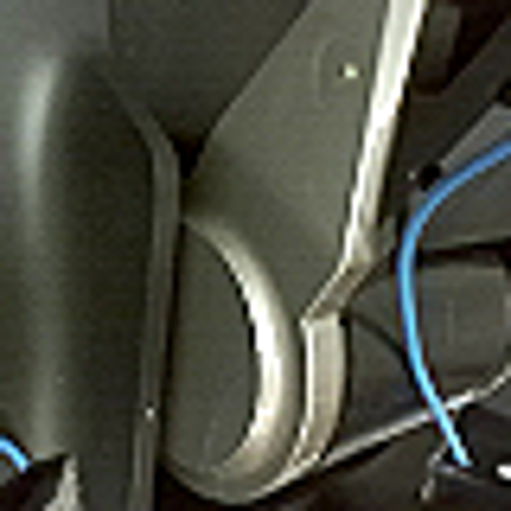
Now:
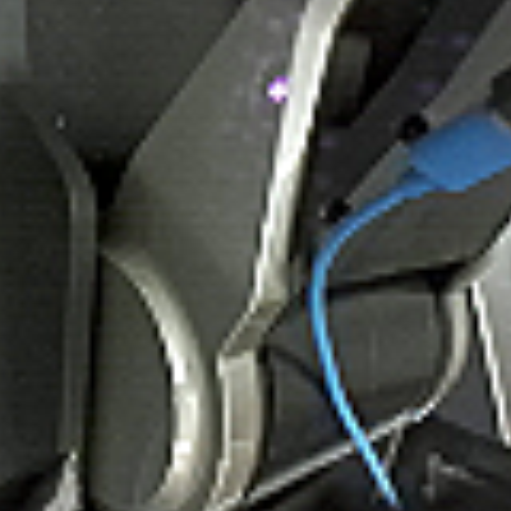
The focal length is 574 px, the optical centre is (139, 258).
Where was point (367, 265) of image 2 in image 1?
[450, 233]
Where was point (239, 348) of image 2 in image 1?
[323, 310]
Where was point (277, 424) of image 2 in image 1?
[356, 389]
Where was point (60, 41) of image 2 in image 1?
[134, 18]
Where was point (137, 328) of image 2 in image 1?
[219, 291]
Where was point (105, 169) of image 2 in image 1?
[174, 145]
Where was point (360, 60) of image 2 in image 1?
[451, 29]
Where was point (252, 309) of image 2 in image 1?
[341, 270]
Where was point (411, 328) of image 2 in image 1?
[485, 302]
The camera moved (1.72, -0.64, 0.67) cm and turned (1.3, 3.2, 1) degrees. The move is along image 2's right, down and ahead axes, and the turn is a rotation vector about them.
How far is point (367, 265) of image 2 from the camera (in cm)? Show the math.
Match in image 1: (450, 233)
Lens distortion: small
With the camera's turn undone = (450, 233) rotated by (-1.3, -3.2, -1) degrees = (409, 242)
Shift in x = 409 - 367 = 42 px
Pixels from centre = 409 - 139 = 270 px
Depth = (focal length * move right - pixels from centre * move ahead) / shift = (574 * 1.72 - 270 * 0.67) / 42 = (987.28 - 180.9) / 42 = 806.38 / 42 = 19.2 cm
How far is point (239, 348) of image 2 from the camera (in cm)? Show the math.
Match in image 1: (323, 310)
Lens distortion: small
With the camera's turn undone = (323, 310) rotated by (-1.3, -3.2, -1) degrees = (290, 319)
Shift in x = 290 - 239 = 51 px
Pixels from centre = 290 - 139 = 151 px
Depth = (focal length * move right - pixels from centre * move ahead) / shift = (574 * 1.72 - 151 * 0.67) / 51 = (987.28 - 101.17) / 51 = 886.11 / 51 = 17.4 cm
